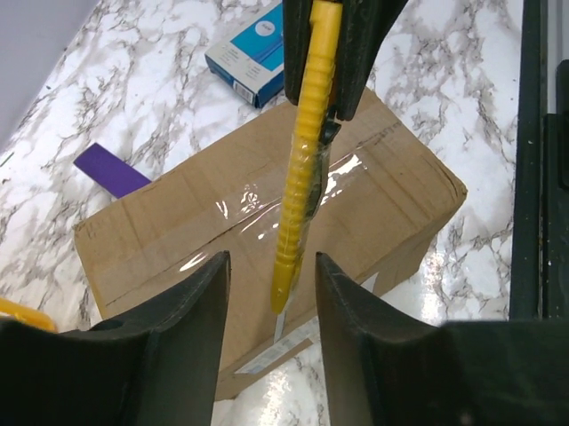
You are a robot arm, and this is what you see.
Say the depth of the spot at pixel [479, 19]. 52.2 cm.
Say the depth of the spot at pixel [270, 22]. 51.9 cm.
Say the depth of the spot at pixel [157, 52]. 55.8 cm.
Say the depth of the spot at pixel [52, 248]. 44.3 cm.
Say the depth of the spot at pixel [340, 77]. 10.6 cm.
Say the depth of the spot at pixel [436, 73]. 49.1 cm.
